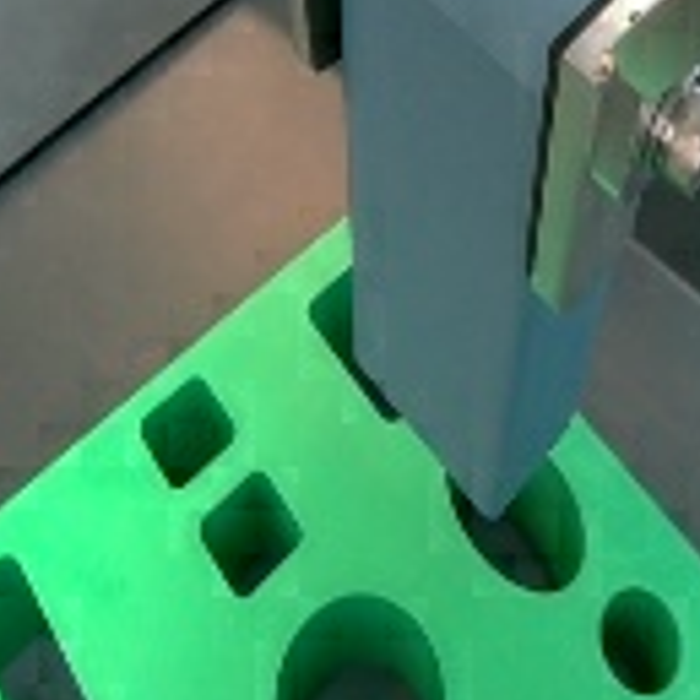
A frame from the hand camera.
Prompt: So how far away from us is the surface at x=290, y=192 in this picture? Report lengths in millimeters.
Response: 419 millimeters

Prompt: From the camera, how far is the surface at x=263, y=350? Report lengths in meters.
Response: 0.321 meters

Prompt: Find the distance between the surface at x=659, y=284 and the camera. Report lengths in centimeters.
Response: 38.8 centimeters

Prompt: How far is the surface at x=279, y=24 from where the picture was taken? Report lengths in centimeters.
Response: 47.2 centimeters

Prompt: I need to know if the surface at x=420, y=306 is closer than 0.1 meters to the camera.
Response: no

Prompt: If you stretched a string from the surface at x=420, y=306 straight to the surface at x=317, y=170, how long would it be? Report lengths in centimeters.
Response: 26.0 centimeters

